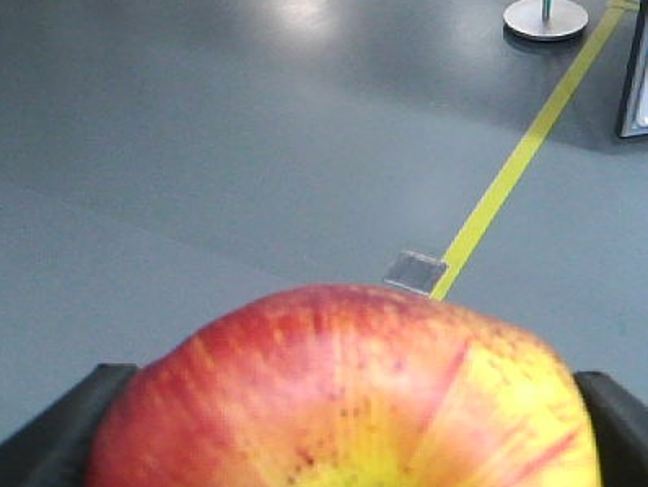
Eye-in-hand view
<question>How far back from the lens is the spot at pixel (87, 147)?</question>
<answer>2303mm.</answer>
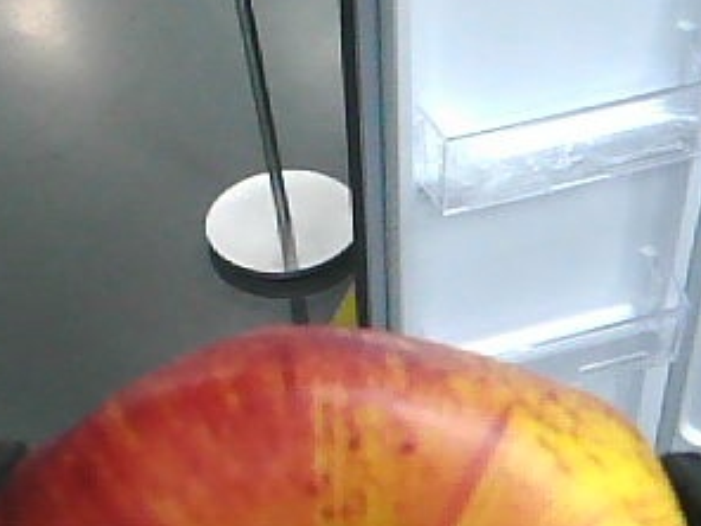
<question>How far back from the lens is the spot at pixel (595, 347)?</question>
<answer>1265mm.</answer>
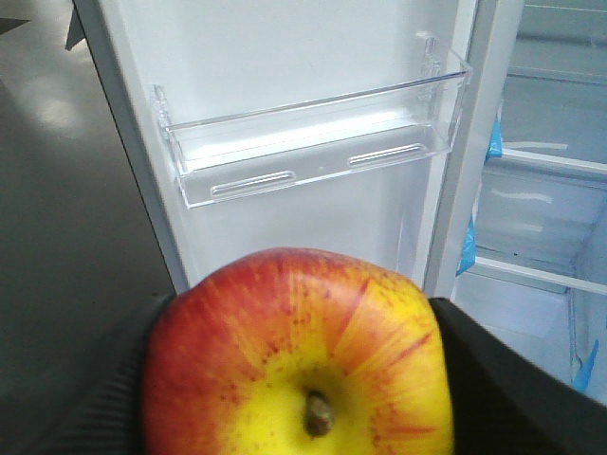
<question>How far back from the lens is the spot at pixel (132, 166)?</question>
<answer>472mm.</answer>
